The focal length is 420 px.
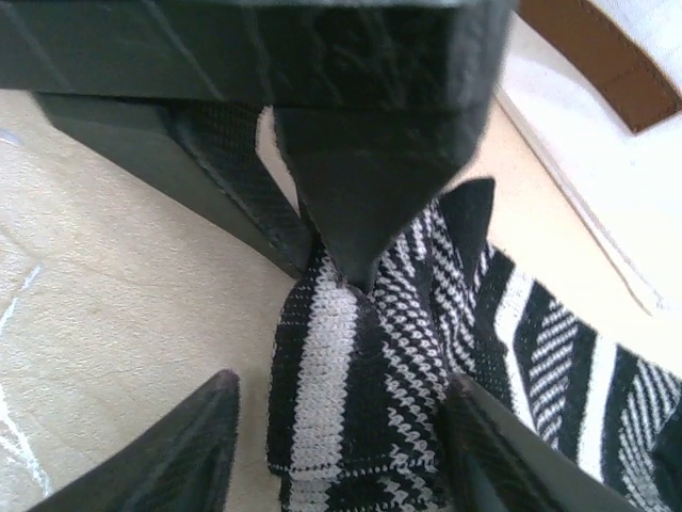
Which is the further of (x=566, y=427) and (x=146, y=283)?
(x=566, y=427)

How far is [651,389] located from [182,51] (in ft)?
0.649

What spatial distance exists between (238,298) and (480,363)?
0.250ft

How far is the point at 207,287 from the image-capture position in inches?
4.56

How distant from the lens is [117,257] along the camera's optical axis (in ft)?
0.357

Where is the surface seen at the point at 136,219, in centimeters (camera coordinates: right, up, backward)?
(-5.5, 0.9, -11.4)

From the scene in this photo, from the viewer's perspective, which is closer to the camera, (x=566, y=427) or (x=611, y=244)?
(x=566, y=427)

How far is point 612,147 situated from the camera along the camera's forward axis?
174 mm

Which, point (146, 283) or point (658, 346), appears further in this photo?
point (658, 346)

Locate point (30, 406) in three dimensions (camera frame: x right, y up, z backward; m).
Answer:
(-0.067, -0.033, -0.091)

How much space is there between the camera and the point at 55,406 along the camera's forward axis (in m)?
0.093

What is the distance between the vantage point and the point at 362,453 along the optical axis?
84 millimetres

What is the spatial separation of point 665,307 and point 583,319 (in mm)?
52

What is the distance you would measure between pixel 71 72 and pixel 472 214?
0.114 m

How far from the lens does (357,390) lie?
0.087 metres

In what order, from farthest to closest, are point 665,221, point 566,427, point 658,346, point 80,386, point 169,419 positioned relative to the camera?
point 658,346
point 665,221
point 566,427
point 80,386
point 169,419

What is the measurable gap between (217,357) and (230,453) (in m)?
0.028

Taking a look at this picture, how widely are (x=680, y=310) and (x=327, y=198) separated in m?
0.237

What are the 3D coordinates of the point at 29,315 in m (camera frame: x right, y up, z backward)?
(-0.072, -0.014, -0.096)

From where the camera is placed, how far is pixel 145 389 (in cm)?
10.1

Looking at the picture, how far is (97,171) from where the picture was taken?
0.114m

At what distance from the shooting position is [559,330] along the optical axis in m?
0.157

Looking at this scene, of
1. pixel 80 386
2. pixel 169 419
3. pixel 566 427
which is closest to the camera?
pixel 169 419
